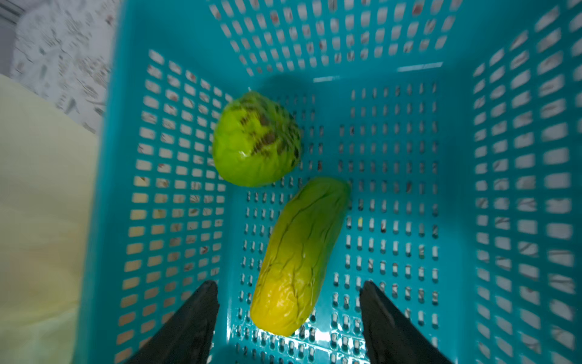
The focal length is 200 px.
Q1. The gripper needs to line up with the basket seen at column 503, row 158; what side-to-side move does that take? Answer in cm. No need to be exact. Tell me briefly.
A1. Approximately 13 cm to the right.

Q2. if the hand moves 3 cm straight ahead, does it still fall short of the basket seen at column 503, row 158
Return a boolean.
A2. True

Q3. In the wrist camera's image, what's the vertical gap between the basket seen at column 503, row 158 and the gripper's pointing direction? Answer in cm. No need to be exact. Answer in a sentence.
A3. You need 4 cm up.

